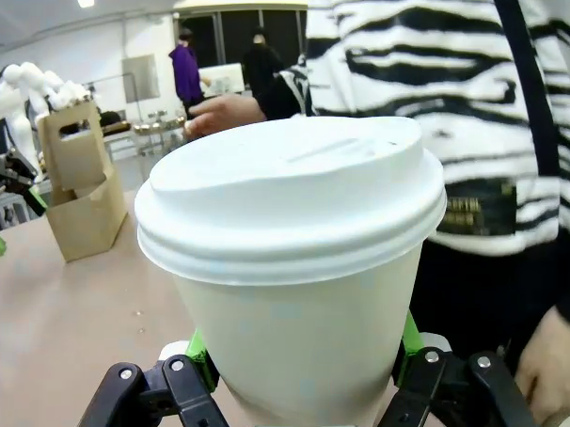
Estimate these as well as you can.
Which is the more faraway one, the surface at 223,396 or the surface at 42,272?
the surface at 42,272
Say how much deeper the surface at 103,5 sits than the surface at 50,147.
about 144.2 inches
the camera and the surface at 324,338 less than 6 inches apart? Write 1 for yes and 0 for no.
1
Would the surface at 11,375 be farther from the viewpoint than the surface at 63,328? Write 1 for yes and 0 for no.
0
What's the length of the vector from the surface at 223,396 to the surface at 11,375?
about 9.2 inches
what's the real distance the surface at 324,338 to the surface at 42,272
about 20.6 inches
